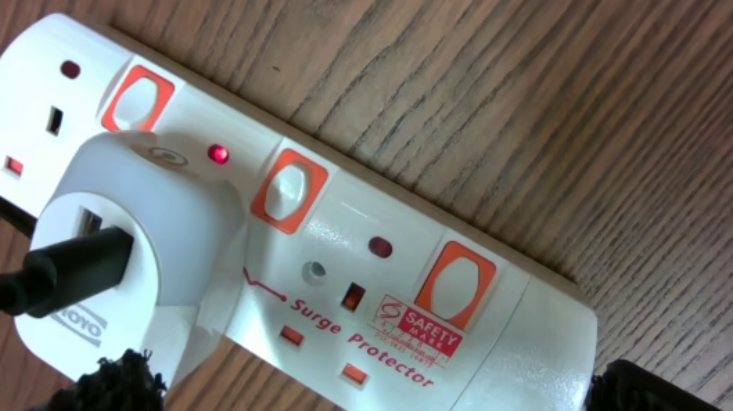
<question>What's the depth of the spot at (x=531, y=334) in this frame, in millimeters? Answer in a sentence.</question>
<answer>The spot at (x=531, y=334) has a depth from the camera of 119 mm.</answer>
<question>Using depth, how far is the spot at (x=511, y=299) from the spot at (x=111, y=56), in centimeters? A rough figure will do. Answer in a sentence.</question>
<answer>A string stretched from the spot at (x=511, y=299) to the spot at (x=111, y=56) would measure 14 cm.</answer>
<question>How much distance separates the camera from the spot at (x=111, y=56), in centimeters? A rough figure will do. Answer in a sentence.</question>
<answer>From the viewpoint of this photo, the spot at (x=111, y=56) is 14 cm away.</answer>
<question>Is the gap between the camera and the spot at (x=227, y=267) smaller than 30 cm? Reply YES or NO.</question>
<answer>YES</answer>
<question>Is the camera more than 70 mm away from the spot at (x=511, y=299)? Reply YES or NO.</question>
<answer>YES</answer>
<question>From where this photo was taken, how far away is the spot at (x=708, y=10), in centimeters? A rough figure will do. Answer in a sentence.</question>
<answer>The distance from the camera to the spot at (x=708, y=10) is 12 cm.</answer>
